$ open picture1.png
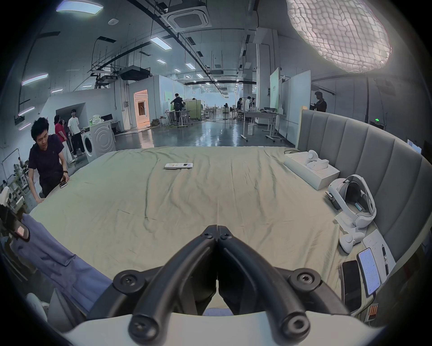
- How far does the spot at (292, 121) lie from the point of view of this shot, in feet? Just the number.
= 9.0
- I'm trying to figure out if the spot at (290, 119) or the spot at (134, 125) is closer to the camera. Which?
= spot at (290, 119)
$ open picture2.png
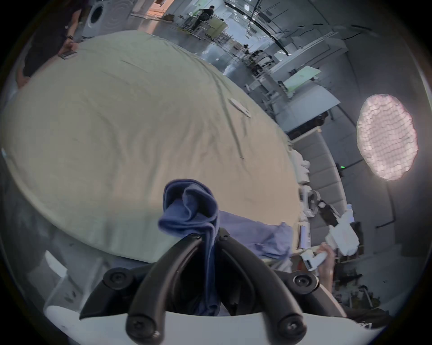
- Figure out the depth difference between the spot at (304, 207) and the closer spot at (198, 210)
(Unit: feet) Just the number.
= 2.3
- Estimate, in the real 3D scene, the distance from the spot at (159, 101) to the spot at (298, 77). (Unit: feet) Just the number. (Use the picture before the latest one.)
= 20.9
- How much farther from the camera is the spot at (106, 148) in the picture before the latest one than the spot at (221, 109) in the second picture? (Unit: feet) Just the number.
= 4.8
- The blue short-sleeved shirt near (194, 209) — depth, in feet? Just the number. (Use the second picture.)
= 0.3
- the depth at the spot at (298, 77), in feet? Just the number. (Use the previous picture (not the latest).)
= 6.7
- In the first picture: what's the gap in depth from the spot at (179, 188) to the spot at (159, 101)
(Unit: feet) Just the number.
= 17.2
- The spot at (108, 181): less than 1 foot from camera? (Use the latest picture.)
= yes
